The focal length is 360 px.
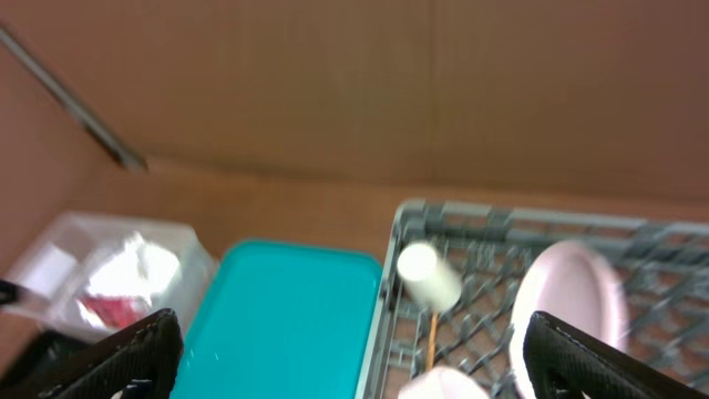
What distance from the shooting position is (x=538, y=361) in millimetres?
88

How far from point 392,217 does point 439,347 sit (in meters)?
0.250

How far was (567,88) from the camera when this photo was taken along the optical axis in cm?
47.9

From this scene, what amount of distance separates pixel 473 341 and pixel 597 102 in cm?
37.0

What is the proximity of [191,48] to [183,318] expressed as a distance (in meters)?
0.460

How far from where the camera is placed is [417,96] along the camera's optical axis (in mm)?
553

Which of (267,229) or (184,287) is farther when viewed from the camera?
(267,229)

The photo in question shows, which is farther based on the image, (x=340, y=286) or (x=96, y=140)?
(x=96, y=140)

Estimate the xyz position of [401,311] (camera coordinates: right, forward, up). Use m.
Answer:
(0.076, 0.548, -0.174)

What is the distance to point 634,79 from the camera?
1.463 ft

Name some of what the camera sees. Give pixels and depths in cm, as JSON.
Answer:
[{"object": "thin wooden chopstick", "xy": [431, 339], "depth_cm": 50.0}, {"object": "pale pink plate", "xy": [571, 299], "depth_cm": 40.8}, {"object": "small cream cup", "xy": [427, 275], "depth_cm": 47.2}]

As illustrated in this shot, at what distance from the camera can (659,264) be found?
50.1cm

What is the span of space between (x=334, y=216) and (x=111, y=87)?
0.540 meters

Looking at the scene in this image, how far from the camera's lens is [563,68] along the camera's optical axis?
45.9 centimetres

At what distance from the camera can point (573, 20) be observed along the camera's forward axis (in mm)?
412

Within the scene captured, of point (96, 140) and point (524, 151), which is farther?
point (96, 140)

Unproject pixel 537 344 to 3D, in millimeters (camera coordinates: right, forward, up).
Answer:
(46, 89, -36)

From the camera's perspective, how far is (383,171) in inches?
28.05
